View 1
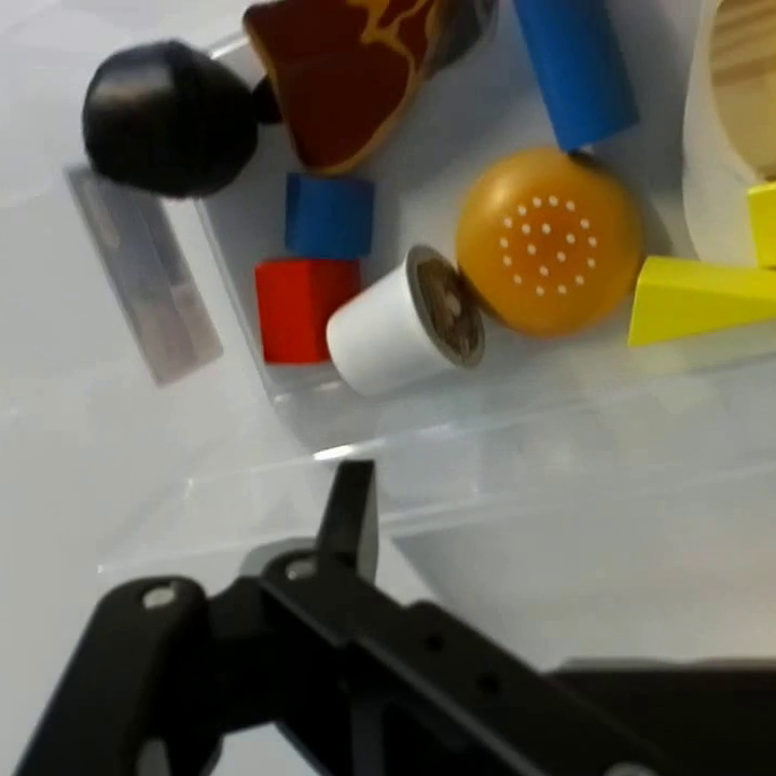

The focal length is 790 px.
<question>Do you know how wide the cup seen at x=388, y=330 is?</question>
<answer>Roughly 4.1 centimeters</answer>
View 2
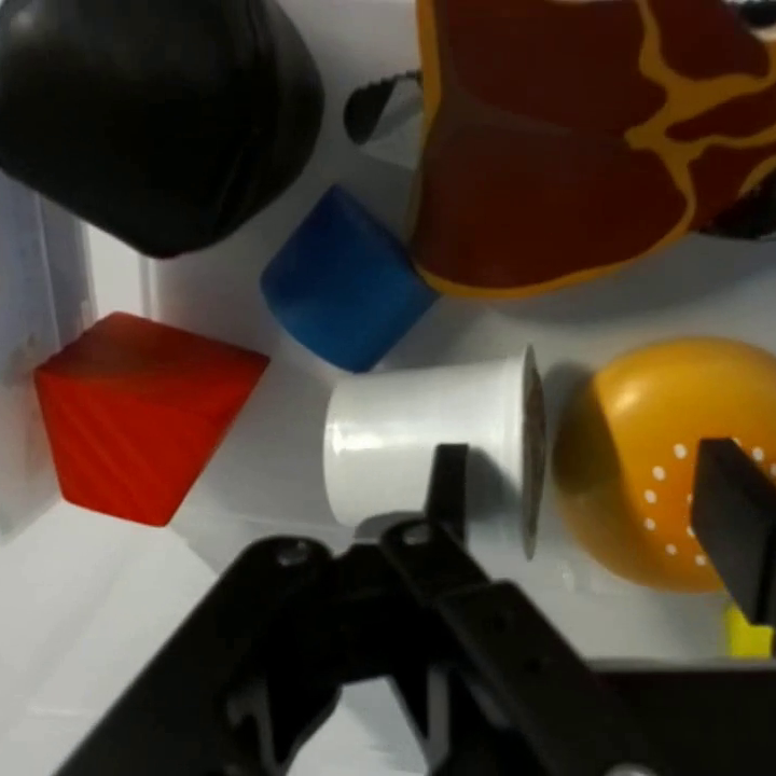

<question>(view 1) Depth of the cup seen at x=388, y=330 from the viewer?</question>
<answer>Roughly 28.7 centimeters</answer>
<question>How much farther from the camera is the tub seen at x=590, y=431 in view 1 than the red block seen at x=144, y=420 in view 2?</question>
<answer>15.9 centimeters</answer>
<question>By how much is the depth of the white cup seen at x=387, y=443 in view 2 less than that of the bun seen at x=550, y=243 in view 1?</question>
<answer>10.6 centimeters</answer>
